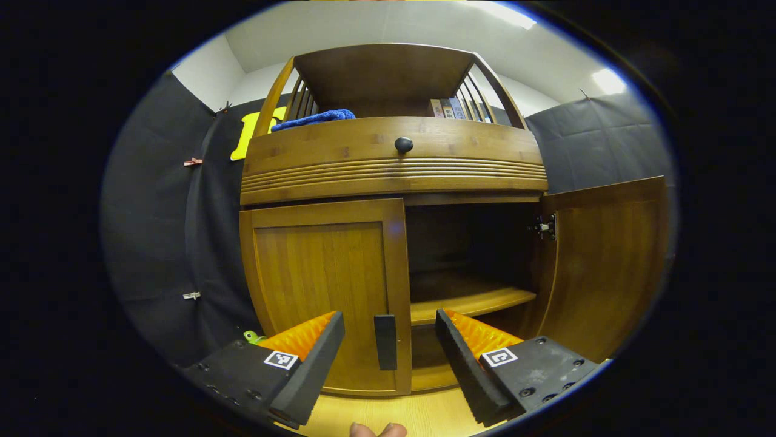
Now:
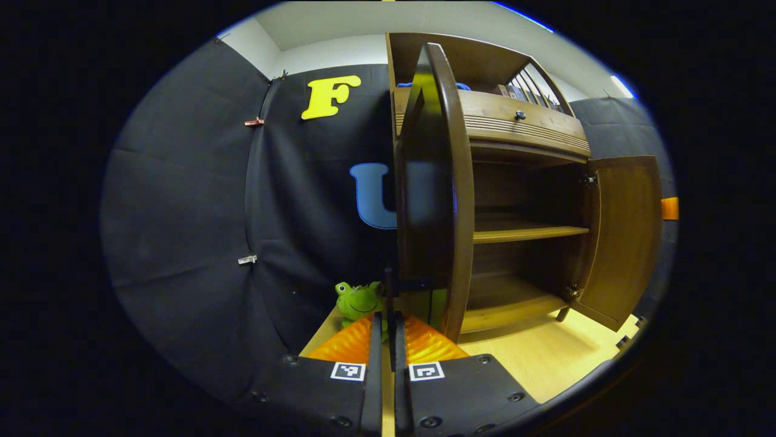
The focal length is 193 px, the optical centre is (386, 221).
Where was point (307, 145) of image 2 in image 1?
[233, 187]
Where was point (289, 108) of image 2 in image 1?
[222, 147]
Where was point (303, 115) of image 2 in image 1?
[231, 156]
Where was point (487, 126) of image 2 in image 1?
[342, 175]
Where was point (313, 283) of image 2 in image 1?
[251, 321]
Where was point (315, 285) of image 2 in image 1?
[253, 323]
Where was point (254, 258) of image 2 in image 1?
[197, 295]
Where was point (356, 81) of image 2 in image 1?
[283, 114]
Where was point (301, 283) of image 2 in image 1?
[240, 321]
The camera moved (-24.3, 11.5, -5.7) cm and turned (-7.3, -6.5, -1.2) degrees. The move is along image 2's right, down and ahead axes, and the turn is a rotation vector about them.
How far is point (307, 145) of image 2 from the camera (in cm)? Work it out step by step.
In image 1: (233, 187)
Lens distortion: too large to triangulate
Depth ~ 74.6 cm
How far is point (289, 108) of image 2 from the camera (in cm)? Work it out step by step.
In image 1: (222, 147)
Lens distortion: too large to triangulate
Depth ~ 70.8 cm
